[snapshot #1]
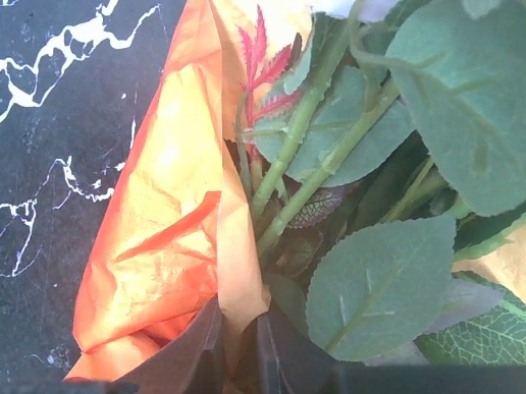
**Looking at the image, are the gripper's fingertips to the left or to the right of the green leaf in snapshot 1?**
left

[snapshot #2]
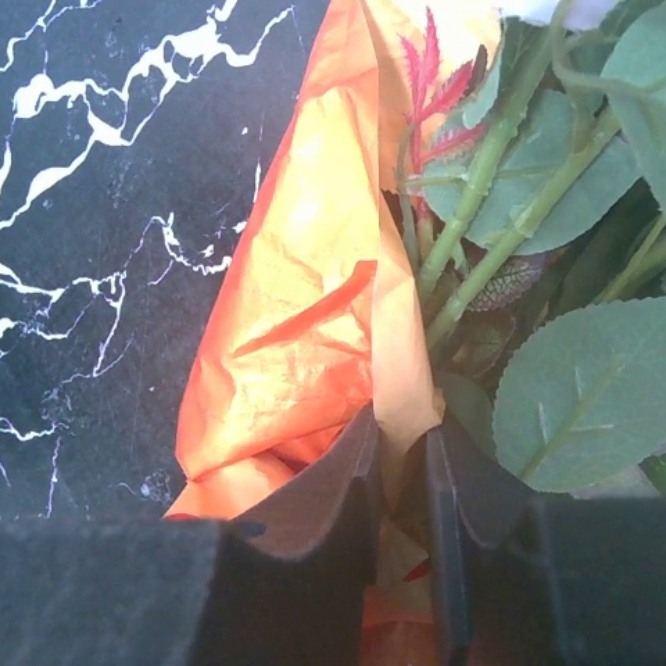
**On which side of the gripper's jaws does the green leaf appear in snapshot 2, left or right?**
right

